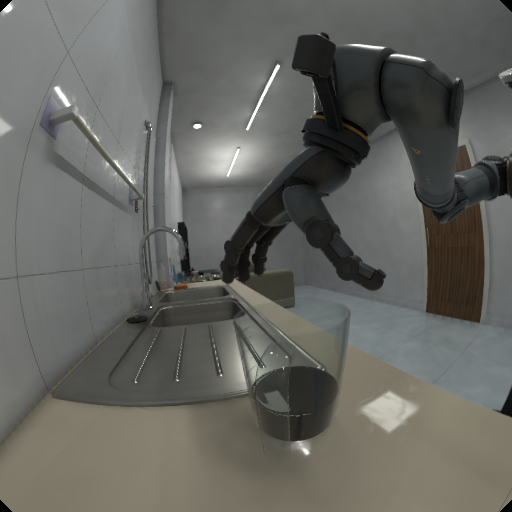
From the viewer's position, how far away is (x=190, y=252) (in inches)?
192.69

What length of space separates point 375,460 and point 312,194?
263 millimetres

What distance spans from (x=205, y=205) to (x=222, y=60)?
152.00 inches

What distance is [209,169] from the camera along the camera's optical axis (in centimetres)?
384.0

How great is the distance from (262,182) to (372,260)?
10.281 ft

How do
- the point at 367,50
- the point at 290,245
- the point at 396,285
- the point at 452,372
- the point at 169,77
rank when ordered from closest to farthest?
the point at 367,50, the point at 452,372, the point at 169,77, the point at 396,285, the point at 290,245

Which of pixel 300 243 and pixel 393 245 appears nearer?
pixel 393 245

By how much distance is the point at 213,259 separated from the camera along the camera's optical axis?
5040 mm

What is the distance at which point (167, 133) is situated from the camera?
148.4cm

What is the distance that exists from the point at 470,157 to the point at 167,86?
3.259 metres

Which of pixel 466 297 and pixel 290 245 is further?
pixel 290 245

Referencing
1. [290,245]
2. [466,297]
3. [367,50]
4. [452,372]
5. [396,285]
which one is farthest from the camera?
[290,245]

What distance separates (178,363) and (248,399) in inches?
7.14

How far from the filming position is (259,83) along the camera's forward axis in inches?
64.48

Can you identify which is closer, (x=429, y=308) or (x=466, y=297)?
(x=466, y=297)

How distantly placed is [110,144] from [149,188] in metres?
0.749

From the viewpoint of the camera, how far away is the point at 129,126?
29.85 inches

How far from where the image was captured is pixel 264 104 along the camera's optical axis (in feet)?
6.592

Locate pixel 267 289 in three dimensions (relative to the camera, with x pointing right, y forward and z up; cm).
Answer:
(18.9, 347.7, -55.2)

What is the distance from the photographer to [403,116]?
0.109m

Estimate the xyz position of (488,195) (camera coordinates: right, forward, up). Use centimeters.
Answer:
(56.6, 27.8, 14.7)

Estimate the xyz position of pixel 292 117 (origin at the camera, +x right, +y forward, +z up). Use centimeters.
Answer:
(46.6, 230.0, 176.9)

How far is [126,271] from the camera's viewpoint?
0.783 meters
